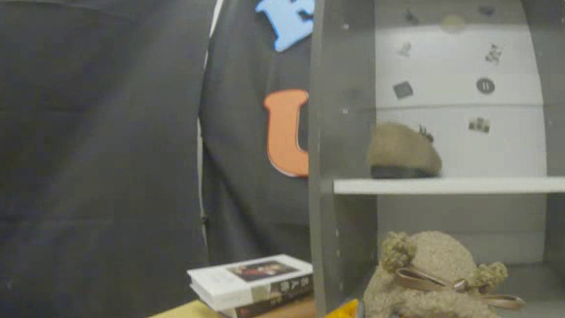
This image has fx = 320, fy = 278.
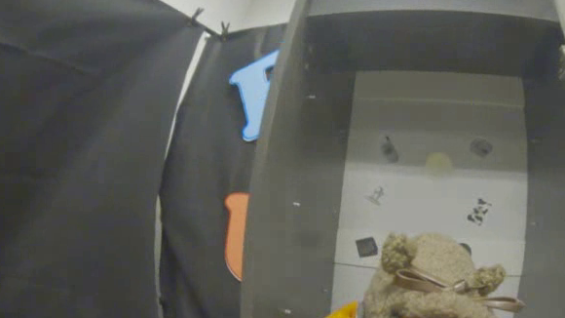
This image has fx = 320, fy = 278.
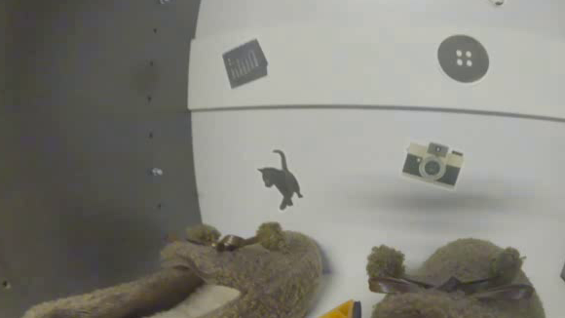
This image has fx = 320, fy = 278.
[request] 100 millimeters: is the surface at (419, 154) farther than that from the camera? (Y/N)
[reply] Y.
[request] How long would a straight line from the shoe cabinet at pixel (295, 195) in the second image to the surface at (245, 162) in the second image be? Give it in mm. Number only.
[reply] 566
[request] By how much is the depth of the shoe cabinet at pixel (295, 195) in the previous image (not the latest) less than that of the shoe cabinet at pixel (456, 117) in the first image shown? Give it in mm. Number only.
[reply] 144
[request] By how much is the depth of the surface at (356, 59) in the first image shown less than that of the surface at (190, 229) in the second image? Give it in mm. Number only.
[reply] 441
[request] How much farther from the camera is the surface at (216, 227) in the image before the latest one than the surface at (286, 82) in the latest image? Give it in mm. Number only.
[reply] 688
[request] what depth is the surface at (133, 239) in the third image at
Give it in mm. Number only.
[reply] 230
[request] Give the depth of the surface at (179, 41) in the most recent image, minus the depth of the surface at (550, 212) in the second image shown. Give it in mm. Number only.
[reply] -50
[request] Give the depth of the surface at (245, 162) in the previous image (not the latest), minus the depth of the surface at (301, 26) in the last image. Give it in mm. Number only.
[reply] 730
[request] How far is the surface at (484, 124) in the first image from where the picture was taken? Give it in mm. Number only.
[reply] 538
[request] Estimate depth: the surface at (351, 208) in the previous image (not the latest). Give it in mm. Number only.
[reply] 593
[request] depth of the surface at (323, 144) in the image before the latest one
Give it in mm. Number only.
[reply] 512
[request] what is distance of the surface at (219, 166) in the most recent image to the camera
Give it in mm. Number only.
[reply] 295
